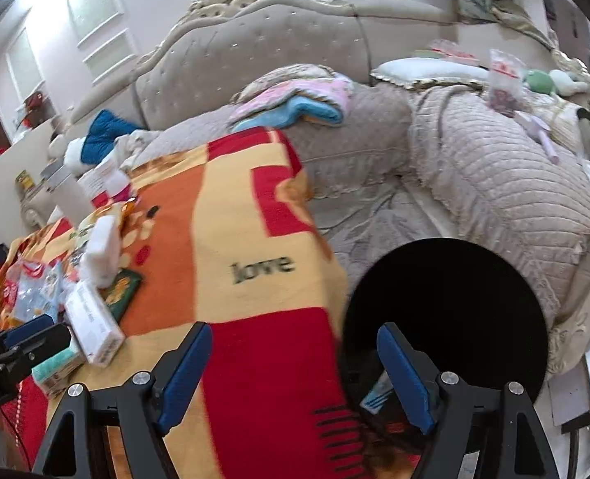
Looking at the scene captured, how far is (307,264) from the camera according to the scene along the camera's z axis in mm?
225

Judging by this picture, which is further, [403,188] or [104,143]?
[104,143]

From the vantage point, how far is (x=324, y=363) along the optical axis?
0.161m

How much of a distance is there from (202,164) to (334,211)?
26.90 inches

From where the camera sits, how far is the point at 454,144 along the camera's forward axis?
0.700 meters

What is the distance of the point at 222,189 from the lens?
341 mm

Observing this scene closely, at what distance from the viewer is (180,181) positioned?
1.342ft

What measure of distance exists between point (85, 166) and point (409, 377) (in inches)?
83.71

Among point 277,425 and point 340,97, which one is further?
point 340,97

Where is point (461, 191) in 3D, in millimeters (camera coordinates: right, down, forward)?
(556, -171, 708)

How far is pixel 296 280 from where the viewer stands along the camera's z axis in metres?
0.212

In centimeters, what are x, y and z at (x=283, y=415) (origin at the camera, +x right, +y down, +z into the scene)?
(-0.7, 10.9, 13.0)

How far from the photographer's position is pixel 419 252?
0.754ft

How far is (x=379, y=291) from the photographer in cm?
23.0

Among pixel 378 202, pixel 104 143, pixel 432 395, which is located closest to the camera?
pixel 432 395

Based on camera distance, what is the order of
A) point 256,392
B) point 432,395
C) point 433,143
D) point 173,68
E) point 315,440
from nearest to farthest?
point 432,395, point 315,440, point 256,392, point 433,143, point 173,68

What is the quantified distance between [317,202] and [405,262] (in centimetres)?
87.6

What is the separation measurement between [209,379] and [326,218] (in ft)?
2.950

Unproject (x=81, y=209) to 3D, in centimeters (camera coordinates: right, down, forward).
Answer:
(-41.4, -7.0, 36.4)

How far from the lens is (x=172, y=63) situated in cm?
114.0

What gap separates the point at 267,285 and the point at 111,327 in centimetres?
15.7

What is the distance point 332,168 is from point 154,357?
98.8 centimetres

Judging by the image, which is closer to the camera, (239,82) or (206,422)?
(206,422)
